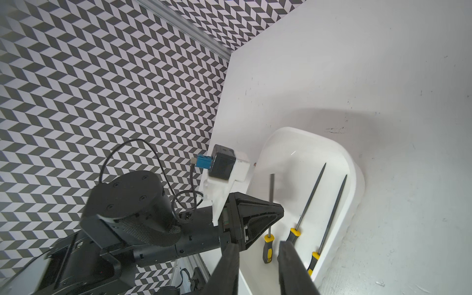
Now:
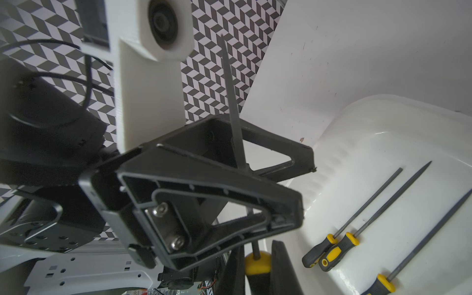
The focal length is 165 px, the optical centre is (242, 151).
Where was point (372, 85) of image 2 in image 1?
[288, 117]
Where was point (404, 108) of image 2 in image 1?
[295, 134]
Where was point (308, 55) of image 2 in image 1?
[248, 99]
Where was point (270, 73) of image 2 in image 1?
[226, 115]
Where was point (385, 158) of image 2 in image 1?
[303, 167]
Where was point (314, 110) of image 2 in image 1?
[258, 140]
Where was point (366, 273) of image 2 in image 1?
[307, 255]
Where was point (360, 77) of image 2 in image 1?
[280, 113]
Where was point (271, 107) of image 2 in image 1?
[230, 142]
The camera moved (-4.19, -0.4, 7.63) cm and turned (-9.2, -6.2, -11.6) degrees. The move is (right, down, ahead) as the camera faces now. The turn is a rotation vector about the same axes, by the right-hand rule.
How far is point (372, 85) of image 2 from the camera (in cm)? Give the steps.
Match in image 1: (288, 117)
Lens distortion: small
Without the rotation = (288, 117) rotated by (9.2, 6.2, 11.6) degrees = (320, 99)
Shift in x = 320 − 372 = -52 px
Pixels from centre = 320 − 242 = 78 px
Depth = (focal length × move right − pixels from centre × move ahead) / shift = (165 × (-4.19) − 78 × 7.63) / (-52) = (-691.35 − 595.14) / (-52) = -1286.49 / (-52) = 24.7 cm
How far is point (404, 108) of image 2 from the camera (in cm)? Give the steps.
Match in image 1: (295, 134)
Lens distortion: small
Without the rotation = (295, 134) rotated by (9.2, 6.2, 11.6) degrees = (322, 119)
Shift in x = 322 − 404 = -82 px
Pixels from centre = 322 − 242 = 80 px
Depth = (focal length × move right − pixels from centre × move ahead) / shift = (165 × (-4.19) − 80 × 7.63) / (-82) = (-691.35 − 610.4) / (-82) = -1301.75 / (-82) = 15.9 cm
